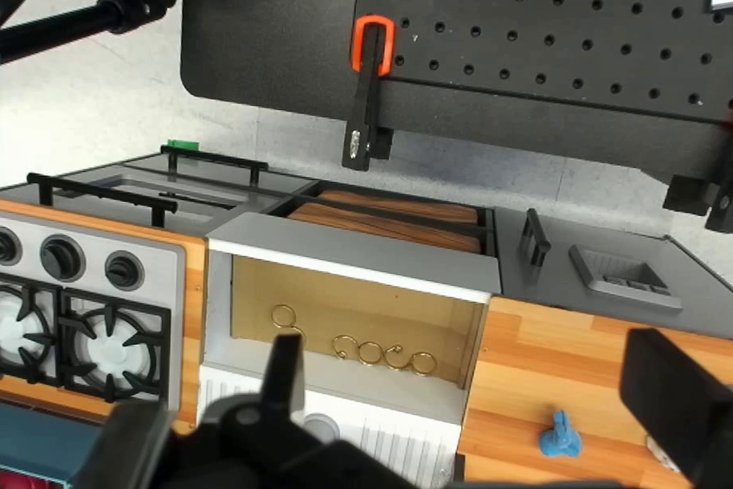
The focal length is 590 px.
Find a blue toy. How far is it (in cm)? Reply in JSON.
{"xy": [560, 440], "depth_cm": 65.4}
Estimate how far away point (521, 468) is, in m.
0.702
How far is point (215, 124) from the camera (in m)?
1.252
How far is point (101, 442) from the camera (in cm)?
10.3
